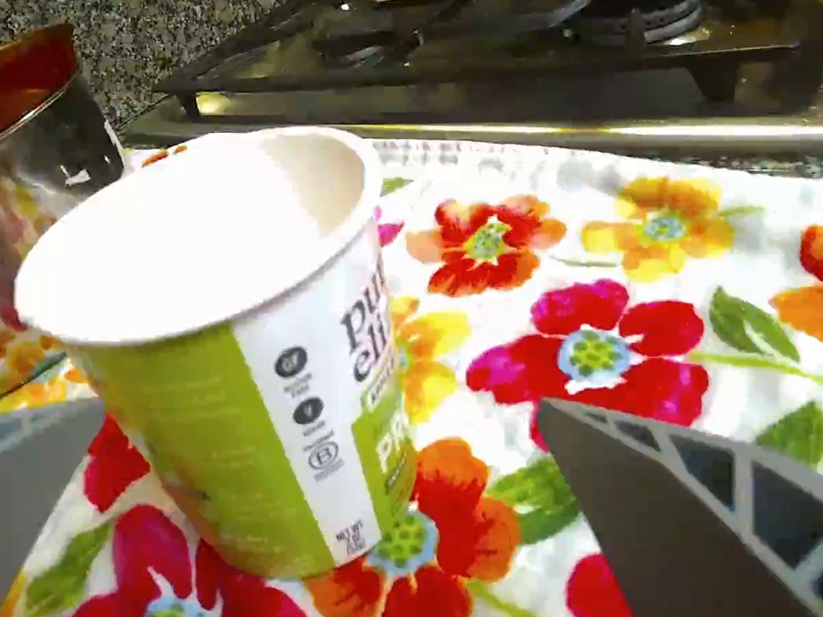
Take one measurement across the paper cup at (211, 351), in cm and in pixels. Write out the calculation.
Physical size ≈ 11.1 cm
Opposite edges: (187, 151), (237, 566)
Apparent size = sqrt((237 - 187)^2 + (566 - 151)^2) = 418 px
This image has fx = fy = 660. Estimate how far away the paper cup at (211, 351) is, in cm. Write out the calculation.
Depth = focal length * physical size / apparent size = 660 * 11.1 / 418 = 17.5 cm
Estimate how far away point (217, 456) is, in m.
0.136
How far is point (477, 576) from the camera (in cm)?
15.3
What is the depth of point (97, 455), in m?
0.235
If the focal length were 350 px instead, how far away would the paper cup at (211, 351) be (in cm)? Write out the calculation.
Depth = focal length * physical size / apparent size = 350 * 11.1 / 418 = 9.3 cm
